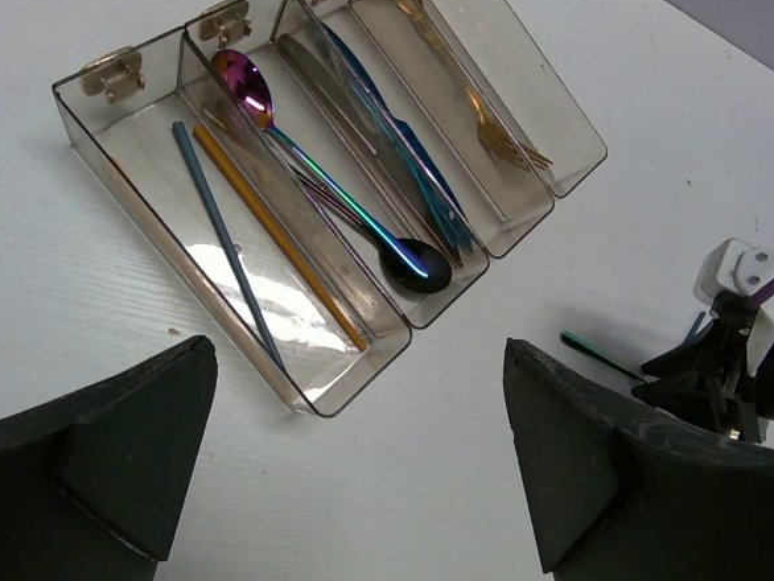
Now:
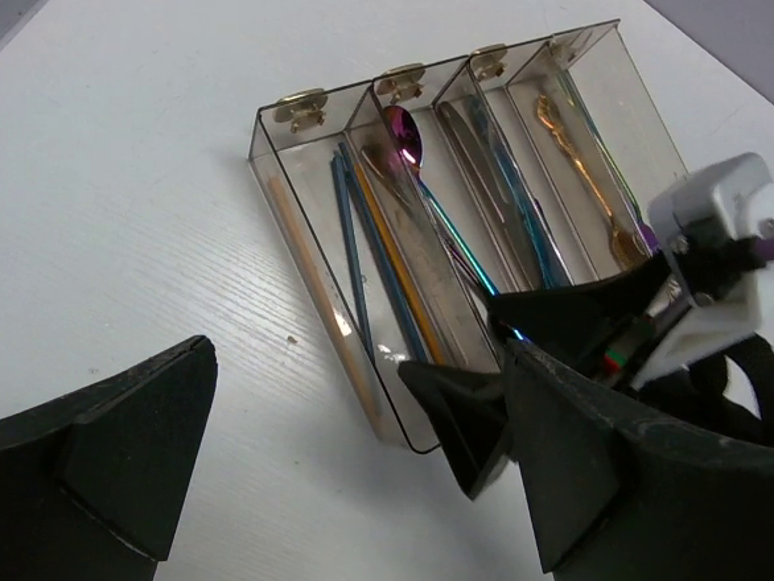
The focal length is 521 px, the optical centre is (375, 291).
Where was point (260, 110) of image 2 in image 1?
[55, 86]
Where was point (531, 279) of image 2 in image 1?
[416, 207]
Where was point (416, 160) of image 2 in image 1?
[265, 107]
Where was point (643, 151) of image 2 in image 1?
[503, 49]
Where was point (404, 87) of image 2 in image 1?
[230, 26]
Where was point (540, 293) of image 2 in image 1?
moved
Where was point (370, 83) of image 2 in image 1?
[183, 30]
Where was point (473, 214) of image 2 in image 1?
[341, 152]
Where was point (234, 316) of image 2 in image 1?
[101, 322]
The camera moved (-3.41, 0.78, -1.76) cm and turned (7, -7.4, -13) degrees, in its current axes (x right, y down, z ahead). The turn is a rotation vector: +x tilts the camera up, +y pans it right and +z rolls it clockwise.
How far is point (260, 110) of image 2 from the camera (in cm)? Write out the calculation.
In image 1: (55, 86)
Lens distortion: small
Corrected for the turn = (55, 86) rotated by (-7, 7.4, 13) degrees = (193, 114)
Disparity in x = 193 − 260 = -67 px
Pixels from centre = 193 − 375 = -182 px
Depth = (focal length × move right − pixels from centre × move ahead) / disparity = (521 × (-3.41) − (-182) × (-1.76)) / (-67) = (-1776.61 − 320.32) / (-67) = -2096.93 / (-67) = 31.3 cm
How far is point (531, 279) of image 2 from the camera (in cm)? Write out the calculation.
In image 1: (416, 207)
Lens distortion: small
Corrected for the turn = (416, 207) rotated by (-7, 7.4, 13) degrees = (494, 289)
Disparity in x = 494 − 531 = -37 px
Pixels from centre = 494 − 375 = 119 px
Depth = (focal length × move right − pixels from centre × move ahead) / disparity = (521 × (-3.41) − 119 × (-1.76)) / (-37) = (-1776.61 − (-209.44)) / (-37) = -1567.17 / (-37) = 42.4 cm
